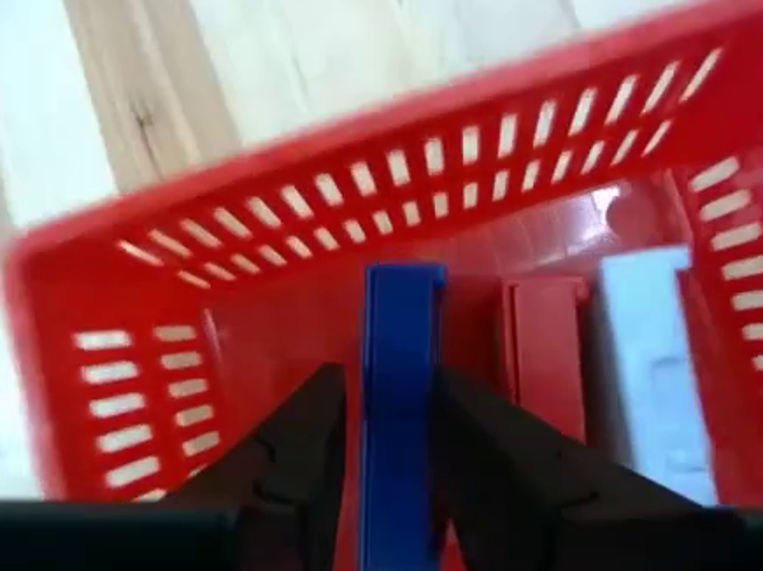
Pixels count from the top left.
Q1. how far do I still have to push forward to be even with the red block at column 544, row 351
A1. 5 millimetres

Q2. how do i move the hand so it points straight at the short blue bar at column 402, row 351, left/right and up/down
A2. right by 1 millimetre, then up by 9 millimetres

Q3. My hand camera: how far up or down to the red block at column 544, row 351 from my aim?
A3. up by 5 millimetres

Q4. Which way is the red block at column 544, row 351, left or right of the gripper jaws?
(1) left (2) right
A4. (2) right

